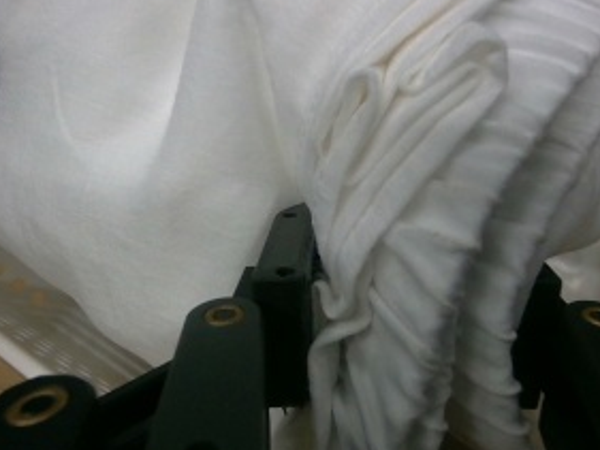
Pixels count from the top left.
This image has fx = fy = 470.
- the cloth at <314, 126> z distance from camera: 8 centimeters
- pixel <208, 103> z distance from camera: 10 centimeters
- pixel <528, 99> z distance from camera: 6 centimeters
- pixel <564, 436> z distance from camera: 6 centimeters
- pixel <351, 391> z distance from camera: 8 centimeters
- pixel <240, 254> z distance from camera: 11 centimeters
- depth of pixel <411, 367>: 7 centimeters
